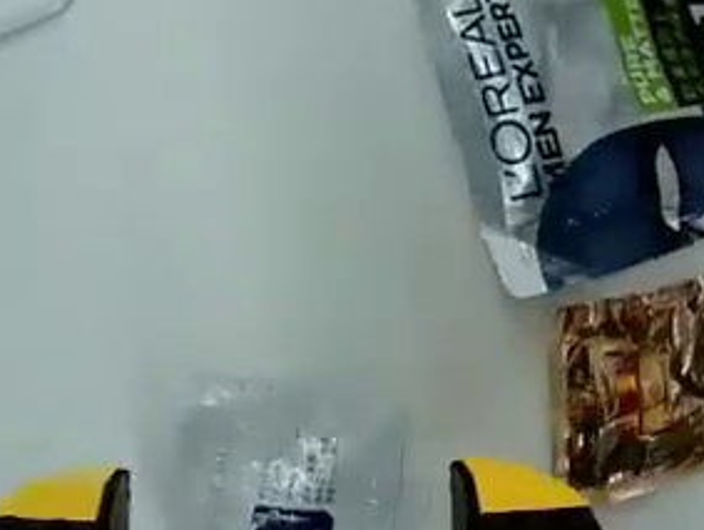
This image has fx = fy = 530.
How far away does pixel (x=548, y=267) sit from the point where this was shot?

Roughly 140 mm.

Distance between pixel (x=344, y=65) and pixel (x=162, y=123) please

Roughly 54 mm.

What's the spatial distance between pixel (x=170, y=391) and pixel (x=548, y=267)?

Roughly 108 mm.

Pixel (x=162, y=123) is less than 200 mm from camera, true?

Yes.

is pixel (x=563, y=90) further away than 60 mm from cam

Yes.

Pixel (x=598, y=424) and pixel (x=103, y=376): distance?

Roughly 142 mm.

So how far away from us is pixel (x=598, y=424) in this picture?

Roughly 138 mm.

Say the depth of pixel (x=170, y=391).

Roughly 133 mm.

